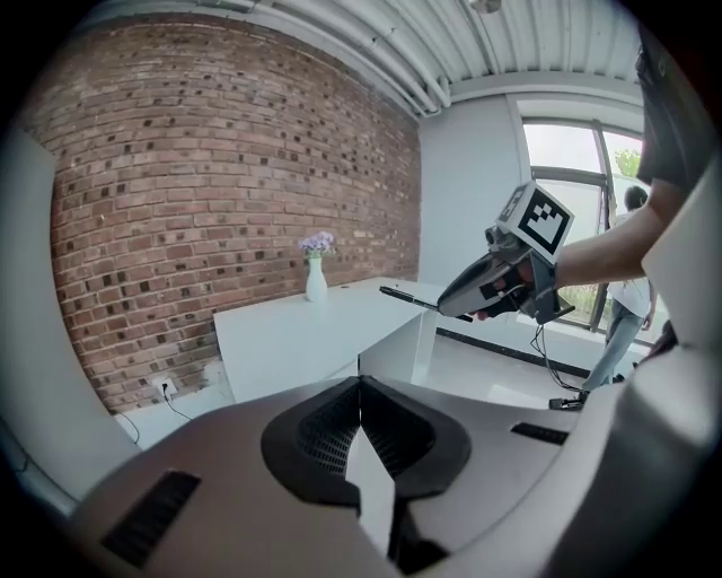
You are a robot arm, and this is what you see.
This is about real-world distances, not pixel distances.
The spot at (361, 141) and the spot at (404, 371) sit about 171.0cm from each other.
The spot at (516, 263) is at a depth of 15.3cm.
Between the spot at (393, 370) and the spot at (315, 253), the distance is 94.1cm.
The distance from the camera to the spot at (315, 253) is 76.1cm.
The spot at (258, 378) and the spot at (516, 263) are 48.7cm apart.
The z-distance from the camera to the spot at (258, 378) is 32.1cm.
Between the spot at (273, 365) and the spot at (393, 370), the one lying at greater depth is the spot at (393, 370).
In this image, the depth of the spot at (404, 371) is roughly 107.2cm.
